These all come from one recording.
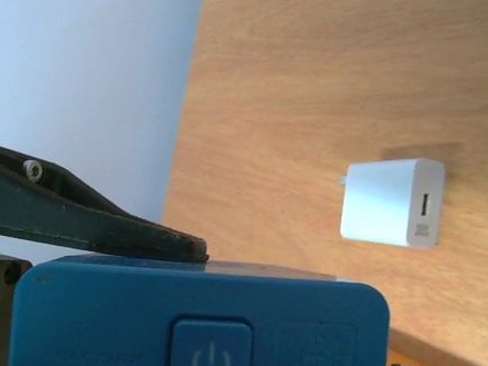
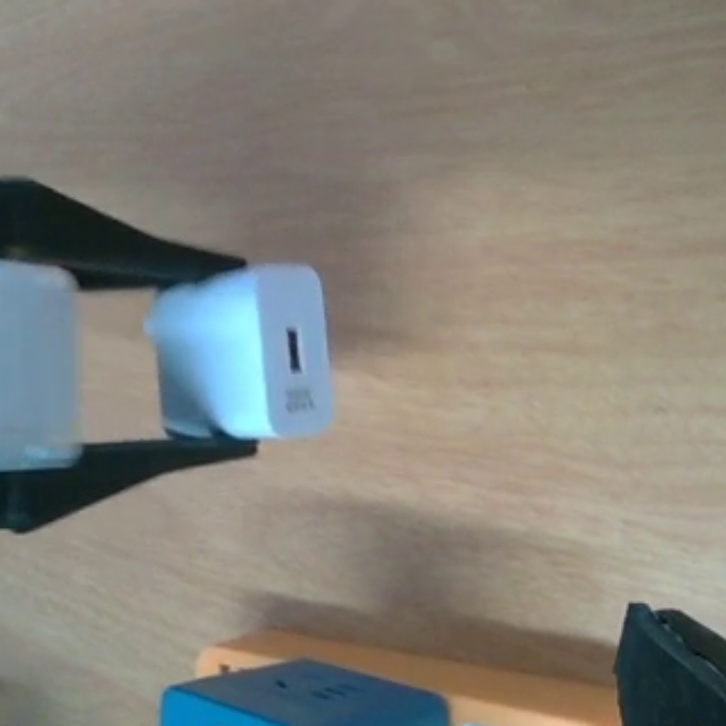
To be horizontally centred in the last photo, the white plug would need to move right.
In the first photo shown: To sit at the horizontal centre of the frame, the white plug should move left.
